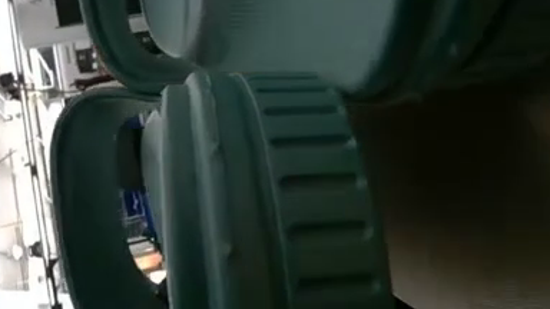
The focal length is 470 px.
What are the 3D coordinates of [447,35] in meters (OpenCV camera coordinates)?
(0.027, -0.019, 0.079)

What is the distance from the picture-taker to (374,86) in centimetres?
9.0

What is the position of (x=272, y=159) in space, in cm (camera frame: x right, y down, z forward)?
(-0.1, 0.1, 6.7)

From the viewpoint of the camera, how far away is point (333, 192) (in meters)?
0.066

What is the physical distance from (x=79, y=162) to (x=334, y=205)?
125 mm

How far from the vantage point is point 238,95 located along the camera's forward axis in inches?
2.91

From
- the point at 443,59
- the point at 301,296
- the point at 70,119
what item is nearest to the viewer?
the point at 301,296

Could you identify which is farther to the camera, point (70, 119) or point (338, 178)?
point (70, 119)

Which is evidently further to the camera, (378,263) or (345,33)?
(345,33)

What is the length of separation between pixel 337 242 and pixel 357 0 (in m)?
0.048

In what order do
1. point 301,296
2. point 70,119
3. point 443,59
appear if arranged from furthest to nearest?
1. point 70,119
2. point 443,59
3. point 301,296

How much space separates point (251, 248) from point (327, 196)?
0.042 ft

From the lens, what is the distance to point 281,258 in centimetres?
6.1

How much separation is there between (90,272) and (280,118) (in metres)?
0.124

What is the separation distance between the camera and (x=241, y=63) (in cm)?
13.8

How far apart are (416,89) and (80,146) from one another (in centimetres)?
12.0

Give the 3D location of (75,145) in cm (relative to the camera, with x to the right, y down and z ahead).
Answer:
(-7.2, -0.4, 16.0)

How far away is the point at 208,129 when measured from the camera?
68 millimetres

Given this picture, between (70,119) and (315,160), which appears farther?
(70,119)

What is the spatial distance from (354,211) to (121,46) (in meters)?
0.119

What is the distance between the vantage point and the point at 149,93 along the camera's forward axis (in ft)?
0.531

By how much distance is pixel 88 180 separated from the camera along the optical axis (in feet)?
0.535

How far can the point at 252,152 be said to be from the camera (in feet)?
0.224
